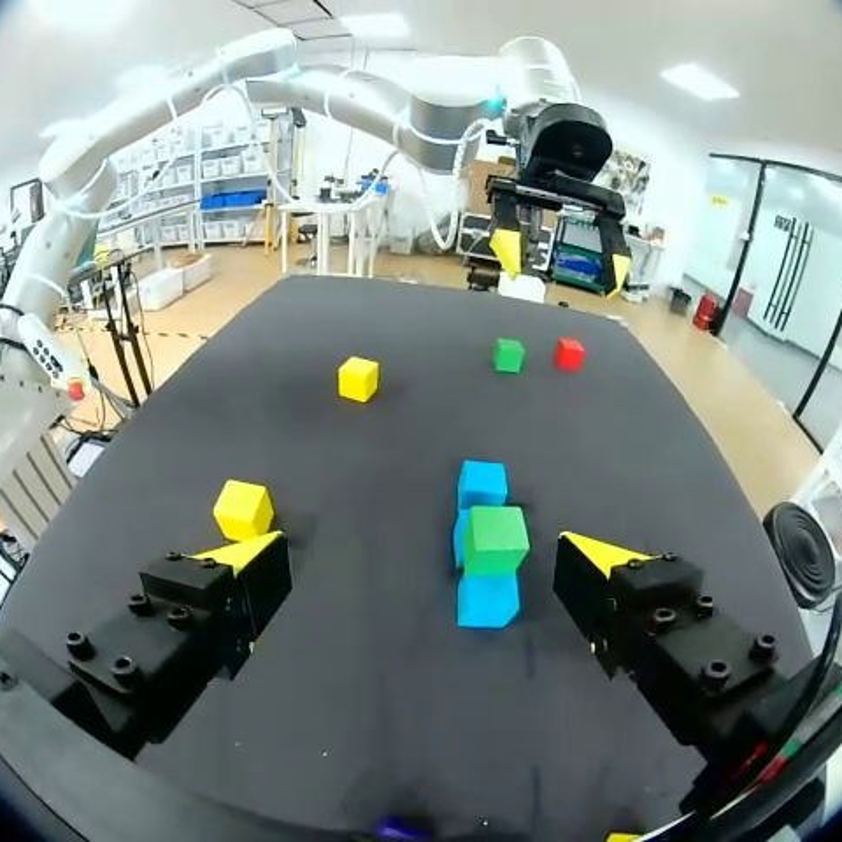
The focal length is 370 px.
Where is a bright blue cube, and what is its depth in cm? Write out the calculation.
Location: (481, 486)
Opposite edges: (458, 485), (506, 485)
Apparent size = 506 - 458 = 48 px
True size: about 3.4 cm
Distance from the camera = focal length * true size / apparent size = 370 * 3.4 / 48 = 26.2 cm
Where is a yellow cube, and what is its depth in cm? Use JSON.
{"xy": [242, 509], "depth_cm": 20.6}
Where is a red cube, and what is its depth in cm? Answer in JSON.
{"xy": [570, 351], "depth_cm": 46.5}
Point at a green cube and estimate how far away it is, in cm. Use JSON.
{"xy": [497, 542], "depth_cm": 18.1}
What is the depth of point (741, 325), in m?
3.107
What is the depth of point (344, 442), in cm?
31.3
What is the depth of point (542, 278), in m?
3.611
